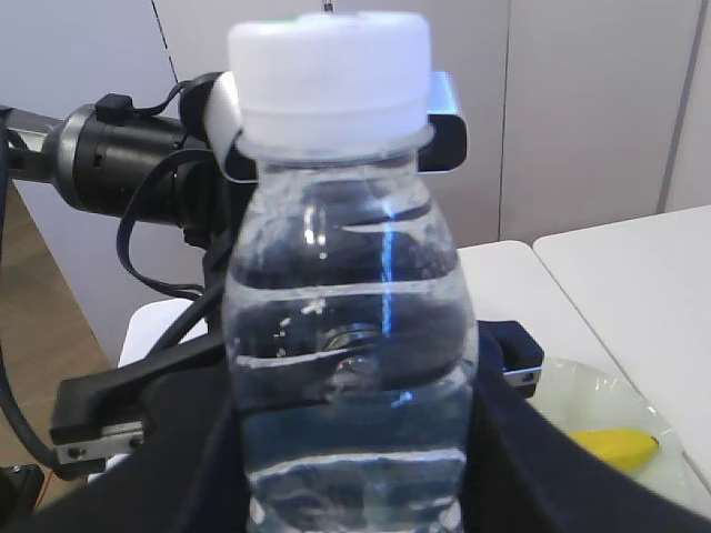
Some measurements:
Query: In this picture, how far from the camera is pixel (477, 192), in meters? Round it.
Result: 1.53 meters.
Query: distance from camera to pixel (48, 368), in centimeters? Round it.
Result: 202 centimeters.
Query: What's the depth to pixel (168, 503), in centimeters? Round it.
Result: 6 centimeters.
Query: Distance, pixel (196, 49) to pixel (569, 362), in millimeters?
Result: 1017 millimeters.
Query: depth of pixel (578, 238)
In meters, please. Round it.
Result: 0.87 meters.
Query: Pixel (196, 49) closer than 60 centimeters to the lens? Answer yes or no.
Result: No.
